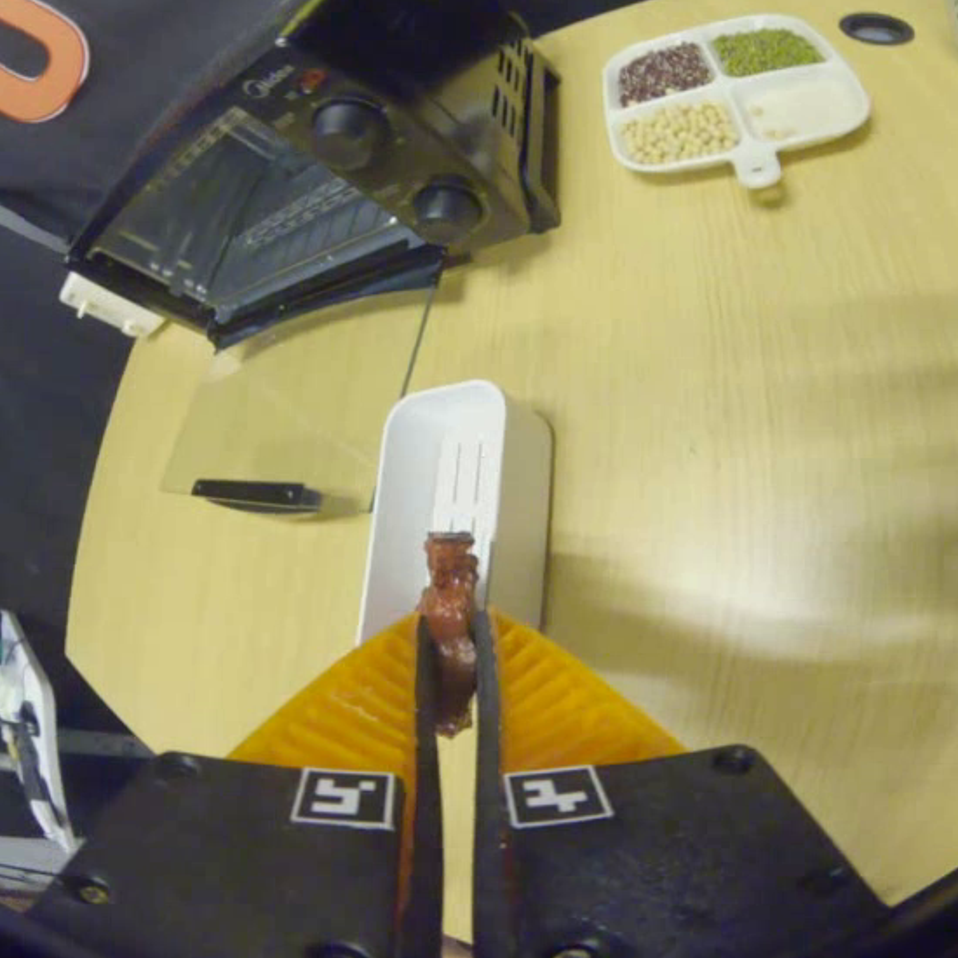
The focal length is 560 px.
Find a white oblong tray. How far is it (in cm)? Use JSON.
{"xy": [497, 460], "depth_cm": 22.0}
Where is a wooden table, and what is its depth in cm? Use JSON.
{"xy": [861, 460], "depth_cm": 17.7}
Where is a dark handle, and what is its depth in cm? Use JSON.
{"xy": [255, 495], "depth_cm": 31.6}
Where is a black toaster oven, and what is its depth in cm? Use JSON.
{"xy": [356, 162], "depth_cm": 25.0}
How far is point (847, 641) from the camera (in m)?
0.15
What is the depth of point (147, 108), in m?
0.61
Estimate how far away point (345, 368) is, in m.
0.39
